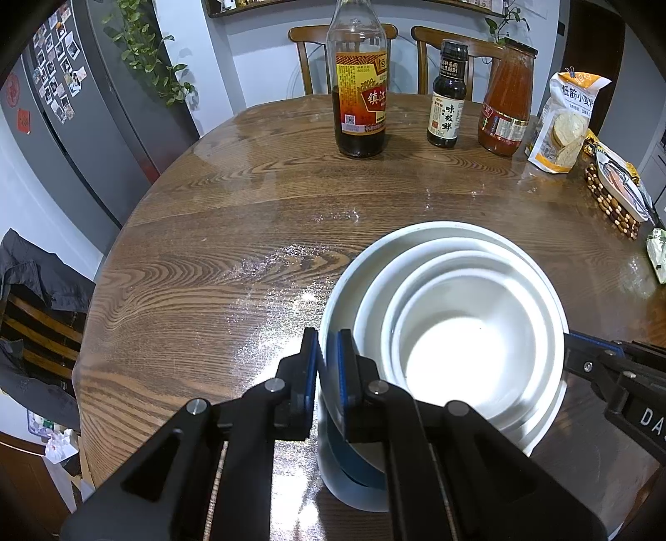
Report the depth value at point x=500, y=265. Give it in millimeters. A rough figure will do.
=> 120
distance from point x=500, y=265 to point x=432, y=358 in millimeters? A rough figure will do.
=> 65
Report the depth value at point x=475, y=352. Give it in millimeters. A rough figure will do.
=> 127
